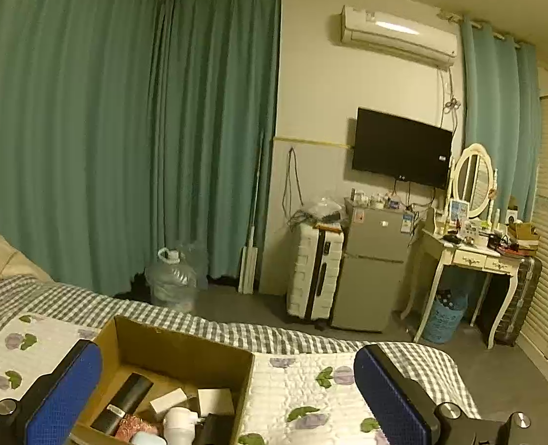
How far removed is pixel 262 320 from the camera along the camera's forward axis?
6.353ft

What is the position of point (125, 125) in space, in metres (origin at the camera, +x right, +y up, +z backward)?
(-0.953, 0.675, -1.767)

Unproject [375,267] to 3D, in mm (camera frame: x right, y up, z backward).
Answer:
(630, -265, -1786)

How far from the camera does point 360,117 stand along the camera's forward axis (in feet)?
6.357

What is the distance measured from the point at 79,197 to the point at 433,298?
219.3 centimetres

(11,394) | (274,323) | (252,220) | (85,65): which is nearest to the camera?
(11,394)

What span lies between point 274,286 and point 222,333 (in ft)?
5.841

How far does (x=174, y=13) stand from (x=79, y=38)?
1133mm

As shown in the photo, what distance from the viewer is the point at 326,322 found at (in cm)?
190.6

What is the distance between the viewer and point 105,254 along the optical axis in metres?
1.689

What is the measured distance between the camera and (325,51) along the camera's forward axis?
6.432ft

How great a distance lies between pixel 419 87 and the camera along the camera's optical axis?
75.30 inches

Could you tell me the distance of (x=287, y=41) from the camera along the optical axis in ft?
6.512

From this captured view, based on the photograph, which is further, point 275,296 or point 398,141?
point 275,296

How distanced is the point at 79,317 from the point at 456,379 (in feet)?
2.587

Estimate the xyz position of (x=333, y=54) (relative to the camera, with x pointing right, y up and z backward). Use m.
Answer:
(0.471, 1.234, -1.954)

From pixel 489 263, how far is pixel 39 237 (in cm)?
258.5

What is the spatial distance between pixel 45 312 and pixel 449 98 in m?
2.596

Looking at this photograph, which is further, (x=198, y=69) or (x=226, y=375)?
(x=198, y=69)

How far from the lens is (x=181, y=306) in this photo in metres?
1.658

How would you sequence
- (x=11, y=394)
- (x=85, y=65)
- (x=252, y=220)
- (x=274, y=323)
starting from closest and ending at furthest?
(x=11, y=394) → (x=85, y=65) → (x=274, y=323) → (x=252, y=220)

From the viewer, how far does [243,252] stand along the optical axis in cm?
231.3

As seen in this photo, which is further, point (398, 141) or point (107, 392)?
point (398, 141)
